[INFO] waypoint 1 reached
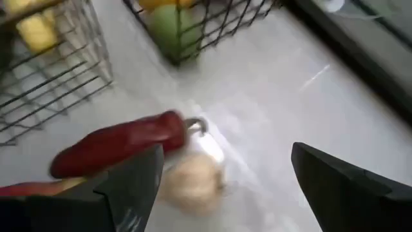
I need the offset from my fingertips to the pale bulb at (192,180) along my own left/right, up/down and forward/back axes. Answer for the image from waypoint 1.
left 2 cm, down 4 cm, forward 3 cm
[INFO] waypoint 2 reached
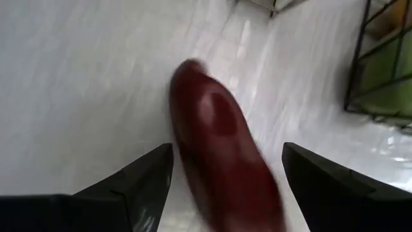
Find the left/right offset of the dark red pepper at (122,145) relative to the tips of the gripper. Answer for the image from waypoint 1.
left 8 cm
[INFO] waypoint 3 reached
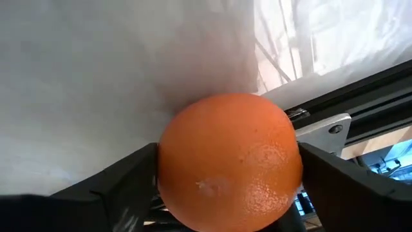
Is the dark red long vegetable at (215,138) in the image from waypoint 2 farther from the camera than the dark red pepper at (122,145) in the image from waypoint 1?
no
